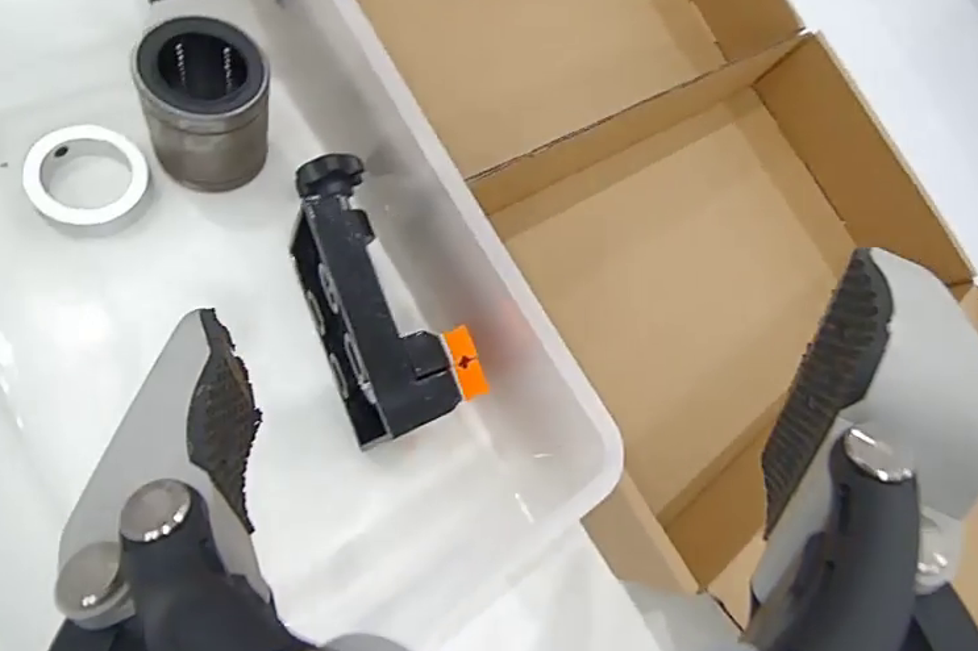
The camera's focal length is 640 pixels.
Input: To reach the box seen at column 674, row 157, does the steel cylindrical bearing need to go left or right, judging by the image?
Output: right
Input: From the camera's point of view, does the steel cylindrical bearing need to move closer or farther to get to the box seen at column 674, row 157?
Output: farther
